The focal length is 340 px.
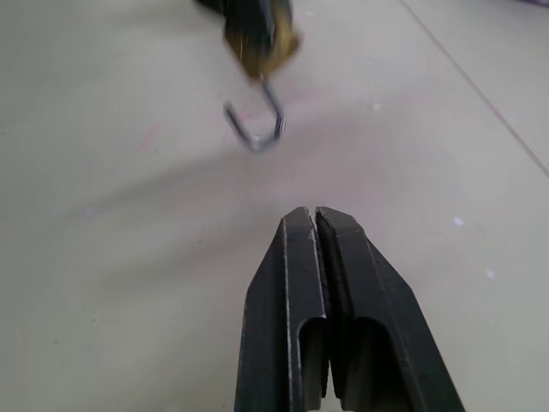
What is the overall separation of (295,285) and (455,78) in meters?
0.244

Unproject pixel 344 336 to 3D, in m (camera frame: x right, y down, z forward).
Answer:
(0.013, 0.023, 0.060)

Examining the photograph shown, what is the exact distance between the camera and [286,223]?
0.079 metres

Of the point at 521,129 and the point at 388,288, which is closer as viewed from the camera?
the point at 388,288

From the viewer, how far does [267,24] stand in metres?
0.116

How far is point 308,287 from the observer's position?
0.063 meters

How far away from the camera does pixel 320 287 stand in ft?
0.209

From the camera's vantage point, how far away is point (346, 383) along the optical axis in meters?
0.063

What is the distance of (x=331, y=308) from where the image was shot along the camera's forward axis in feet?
0.205

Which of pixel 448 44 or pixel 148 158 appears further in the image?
pixel 448 44

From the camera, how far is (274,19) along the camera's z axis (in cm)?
11.6

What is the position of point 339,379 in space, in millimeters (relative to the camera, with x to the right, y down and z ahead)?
(13, 33, 64)

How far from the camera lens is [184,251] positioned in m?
0.144

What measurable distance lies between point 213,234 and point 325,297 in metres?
0.094

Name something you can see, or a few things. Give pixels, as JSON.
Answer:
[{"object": "thin shackle", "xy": [280, 127]}]

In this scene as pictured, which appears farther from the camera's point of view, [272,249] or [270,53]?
[270,53]

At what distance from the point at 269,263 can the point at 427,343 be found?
32 mm

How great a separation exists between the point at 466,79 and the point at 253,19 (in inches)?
7.79
